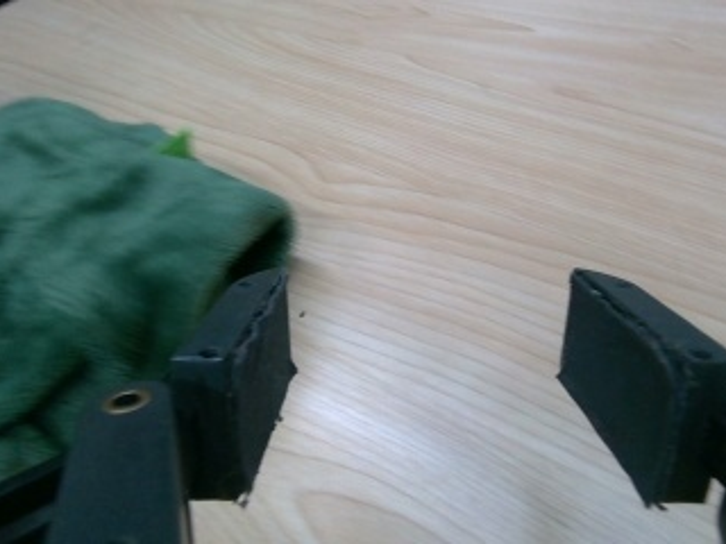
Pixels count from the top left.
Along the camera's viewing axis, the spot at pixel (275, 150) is 26.0 centimetres out.
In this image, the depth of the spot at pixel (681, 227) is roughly 18.1 centimetres.
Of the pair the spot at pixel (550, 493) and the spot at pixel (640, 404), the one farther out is the spot at pixel (550, 493).
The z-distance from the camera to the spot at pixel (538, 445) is 14.4 centimetres.
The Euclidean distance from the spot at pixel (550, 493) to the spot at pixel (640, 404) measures 7.4 centimetres.
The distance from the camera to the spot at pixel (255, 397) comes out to 7.7 centimetres.
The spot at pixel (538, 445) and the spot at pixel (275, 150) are 19.0 centimetres apart.
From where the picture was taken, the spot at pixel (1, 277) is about 16.1 centimetres away.
